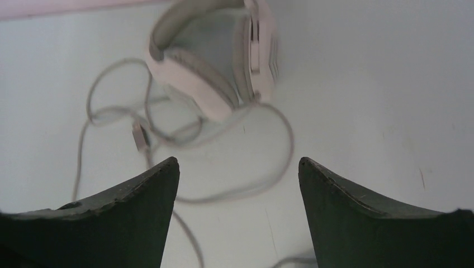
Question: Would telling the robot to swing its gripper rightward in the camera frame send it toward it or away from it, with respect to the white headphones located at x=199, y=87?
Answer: Away from it

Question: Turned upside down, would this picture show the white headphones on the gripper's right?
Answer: Yes

